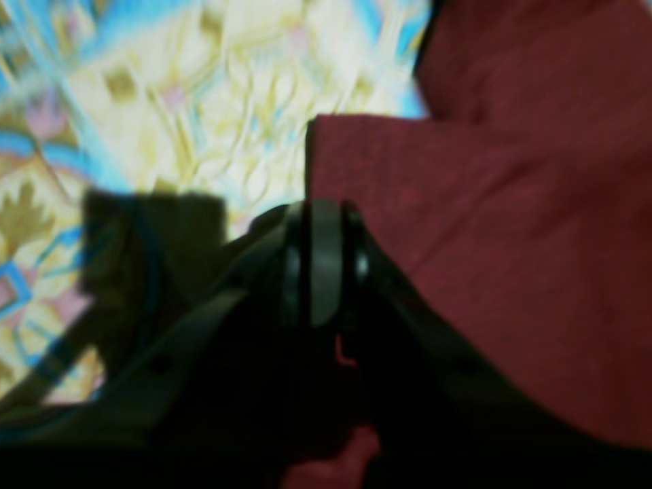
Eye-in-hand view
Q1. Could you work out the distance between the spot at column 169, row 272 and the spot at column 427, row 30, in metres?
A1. The actual distance between the spot at column 169, row 272 and the spot at column 427, row 30 is close to 0.121 metres.

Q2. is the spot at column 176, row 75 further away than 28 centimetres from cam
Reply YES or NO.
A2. NO

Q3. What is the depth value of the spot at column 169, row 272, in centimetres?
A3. The camera is separated from the spot at column 169, row 272 by 11.4 centimetres.

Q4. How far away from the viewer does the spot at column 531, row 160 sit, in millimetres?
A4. Seen from the camera, the spot at column 531, row 160 lies at a depth of 135 millimetres.

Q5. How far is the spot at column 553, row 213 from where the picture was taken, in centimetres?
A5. The distance between the lens and the spot at column 553, row 213 is 13.3 centimetres.

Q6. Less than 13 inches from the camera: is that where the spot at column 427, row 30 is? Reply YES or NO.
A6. YES

